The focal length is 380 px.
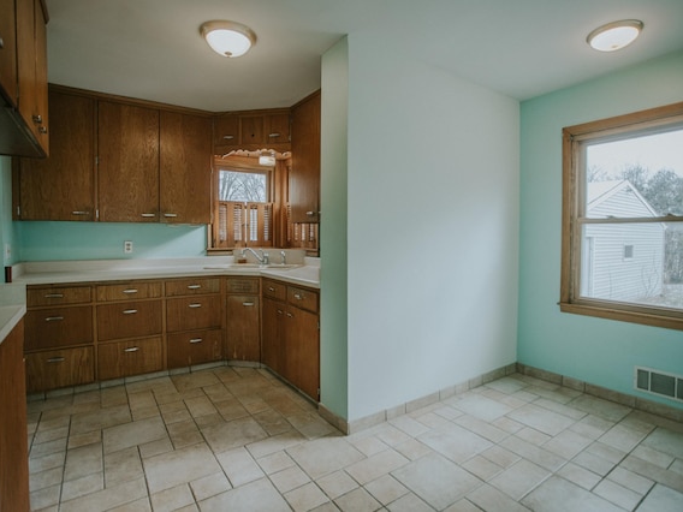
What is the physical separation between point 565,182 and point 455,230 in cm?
111

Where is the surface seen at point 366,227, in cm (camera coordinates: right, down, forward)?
(17, -19, 256)

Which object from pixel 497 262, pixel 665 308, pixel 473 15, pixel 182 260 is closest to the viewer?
pixel 473 15

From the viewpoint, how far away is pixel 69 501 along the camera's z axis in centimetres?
190

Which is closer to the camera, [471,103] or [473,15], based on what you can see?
[473,15]

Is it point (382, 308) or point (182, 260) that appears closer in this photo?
point (382, 308)

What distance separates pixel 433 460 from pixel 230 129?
3.52m

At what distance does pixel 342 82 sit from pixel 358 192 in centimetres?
73

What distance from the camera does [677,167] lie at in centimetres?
265

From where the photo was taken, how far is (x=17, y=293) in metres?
1.80

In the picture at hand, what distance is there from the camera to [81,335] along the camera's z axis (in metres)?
3.23

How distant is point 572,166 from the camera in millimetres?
3196

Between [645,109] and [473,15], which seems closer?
[473,15]

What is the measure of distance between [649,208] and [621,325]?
93 cm

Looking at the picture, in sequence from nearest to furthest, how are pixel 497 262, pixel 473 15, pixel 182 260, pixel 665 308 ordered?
pixel 473 15 → pixel 665 308 → pixel 497 262 → pixel 182 260

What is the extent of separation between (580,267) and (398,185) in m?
1.85

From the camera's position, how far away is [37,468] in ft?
7.16

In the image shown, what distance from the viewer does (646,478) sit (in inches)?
78.1

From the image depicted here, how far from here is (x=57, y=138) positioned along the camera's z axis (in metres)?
3.39

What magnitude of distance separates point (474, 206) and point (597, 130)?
113cm

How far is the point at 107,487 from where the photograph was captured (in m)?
2.01

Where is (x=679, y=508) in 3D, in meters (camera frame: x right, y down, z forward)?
(1.63, 1.22, 1.75)

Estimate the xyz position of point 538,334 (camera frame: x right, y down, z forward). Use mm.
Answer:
(1847, 739, 3488)
